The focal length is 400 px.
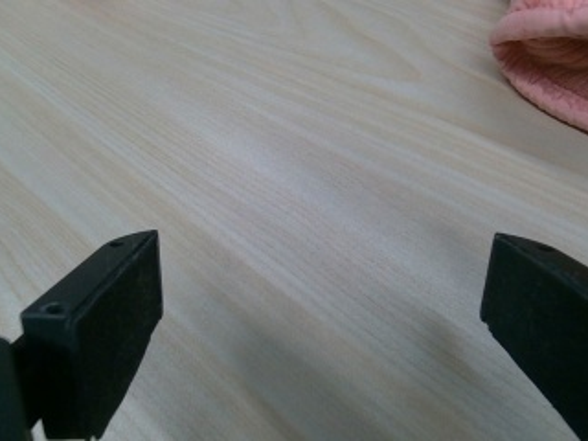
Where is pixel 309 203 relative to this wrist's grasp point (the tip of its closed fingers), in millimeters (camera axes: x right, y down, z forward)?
(0, -13, 29)

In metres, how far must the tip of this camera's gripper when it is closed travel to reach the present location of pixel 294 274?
0.021

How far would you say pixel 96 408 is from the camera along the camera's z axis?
0.215ft

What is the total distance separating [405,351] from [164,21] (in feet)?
0.609

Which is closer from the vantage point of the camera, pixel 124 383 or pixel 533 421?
pixel 124 383

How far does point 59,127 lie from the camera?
168 millimetres

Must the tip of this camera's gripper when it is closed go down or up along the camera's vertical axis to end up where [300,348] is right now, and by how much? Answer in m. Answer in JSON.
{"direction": "down", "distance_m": 0.031}

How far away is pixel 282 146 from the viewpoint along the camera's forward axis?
0.154 metres

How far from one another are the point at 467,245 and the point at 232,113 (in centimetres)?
10.2

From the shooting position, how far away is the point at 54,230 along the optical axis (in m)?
0.144

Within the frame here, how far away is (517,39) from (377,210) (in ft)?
0.241

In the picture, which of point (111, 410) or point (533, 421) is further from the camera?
point (533, 421)

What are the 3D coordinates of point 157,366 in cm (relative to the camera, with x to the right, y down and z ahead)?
(-4.1, 4.4, 11.9)

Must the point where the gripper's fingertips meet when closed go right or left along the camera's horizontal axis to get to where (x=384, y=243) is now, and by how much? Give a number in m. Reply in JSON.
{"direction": "right", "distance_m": 0.024}

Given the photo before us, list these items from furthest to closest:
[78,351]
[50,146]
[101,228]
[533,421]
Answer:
[50,146], [101,228], [533,421], [78,351]

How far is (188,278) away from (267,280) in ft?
0.087

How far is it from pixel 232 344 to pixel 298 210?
0.164 ft

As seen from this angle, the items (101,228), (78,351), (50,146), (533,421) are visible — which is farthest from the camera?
(50,146)

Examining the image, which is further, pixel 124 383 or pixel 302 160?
pixel 302 160

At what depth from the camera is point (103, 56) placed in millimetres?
187

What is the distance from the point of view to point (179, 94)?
0.171 metres

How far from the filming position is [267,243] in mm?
135

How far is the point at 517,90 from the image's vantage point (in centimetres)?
15.5

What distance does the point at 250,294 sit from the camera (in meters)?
0.127

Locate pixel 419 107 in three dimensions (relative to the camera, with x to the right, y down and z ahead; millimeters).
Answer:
(49, -44, 157)

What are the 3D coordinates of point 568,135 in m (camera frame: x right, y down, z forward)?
(0.099, -0.031, 0.146)

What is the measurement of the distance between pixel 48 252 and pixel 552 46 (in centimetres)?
18.9
